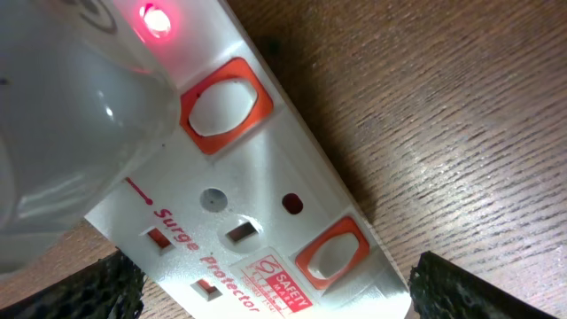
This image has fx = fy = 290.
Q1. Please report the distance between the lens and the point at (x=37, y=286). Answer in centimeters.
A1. Close to 12.5 cm.

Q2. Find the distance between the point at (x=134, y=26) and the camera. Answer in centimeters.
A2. Looks like 6.3 cm.

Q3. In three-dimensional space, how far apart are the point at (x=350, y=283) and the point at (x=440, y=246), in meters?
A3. They're about 0.051 m apart.

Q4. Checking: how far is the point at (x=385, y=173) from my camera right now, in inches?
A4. Approximately 4.1 in.

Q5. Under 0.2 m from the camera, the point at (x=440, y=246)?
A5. yes

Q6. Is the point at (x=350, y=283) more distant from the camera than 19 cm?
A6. no

